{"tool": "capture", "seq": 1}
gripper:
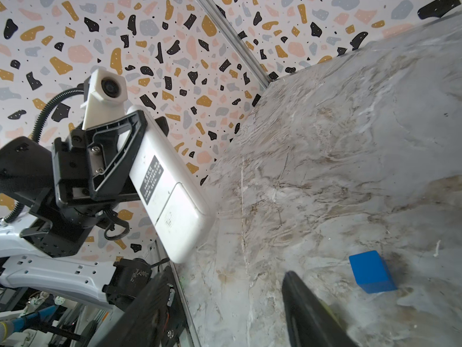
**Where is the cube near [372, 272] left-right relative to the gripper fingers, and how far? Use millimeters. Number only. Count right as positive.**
+159

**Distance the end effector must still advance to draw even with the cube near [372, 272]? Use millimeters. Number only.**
78

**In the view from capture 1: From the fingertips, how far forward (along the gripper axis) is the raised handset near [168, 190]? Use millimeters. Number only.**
60

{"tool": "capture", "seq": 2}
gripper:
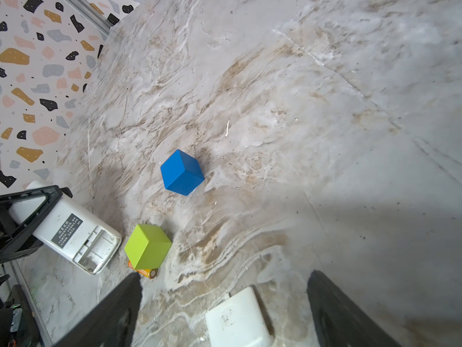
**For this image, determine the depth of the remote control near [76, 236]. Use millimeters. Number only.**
243

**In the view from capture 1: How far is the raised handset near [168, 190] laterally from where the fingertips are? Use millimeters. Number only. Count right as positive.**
-40

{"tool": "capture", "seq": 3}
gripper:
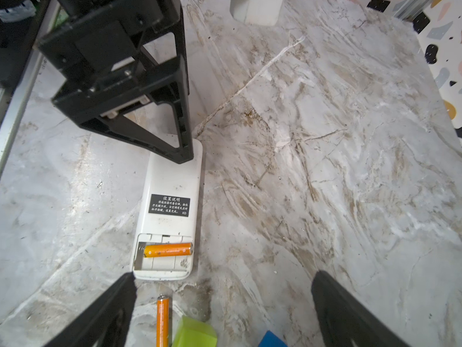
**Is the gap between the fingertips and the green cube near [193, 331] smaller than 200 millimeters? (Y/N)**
Y

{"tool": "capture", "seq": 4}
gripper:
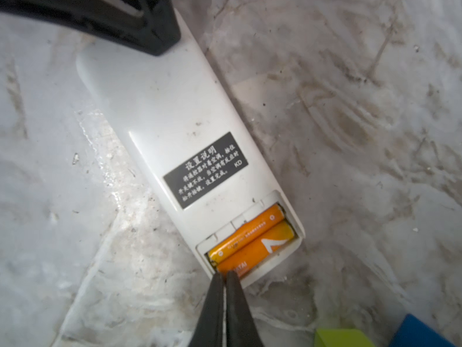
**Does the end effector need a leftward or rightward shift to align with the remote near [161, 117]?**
left

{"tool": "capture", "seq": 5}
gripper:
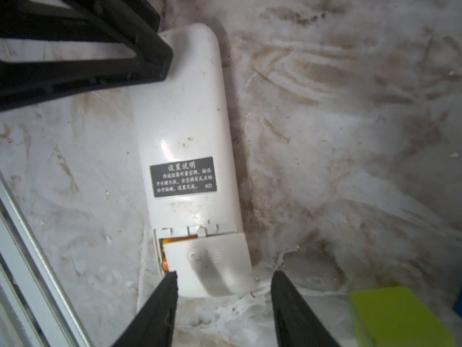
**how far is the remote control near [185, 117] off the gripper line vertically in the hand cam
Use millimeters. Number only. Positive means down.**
-64

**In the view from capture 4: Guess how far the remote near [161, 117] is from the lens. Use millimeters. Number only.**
88

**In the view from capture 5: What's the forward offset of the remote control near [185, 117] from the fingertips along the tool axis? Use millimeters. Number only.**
42

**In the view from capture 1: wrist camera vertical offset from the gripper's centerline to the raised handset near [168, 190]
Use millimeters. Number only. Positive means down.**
-10

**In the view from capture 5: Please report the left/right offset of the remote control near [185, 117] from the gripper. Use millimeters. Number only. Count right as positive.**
-19

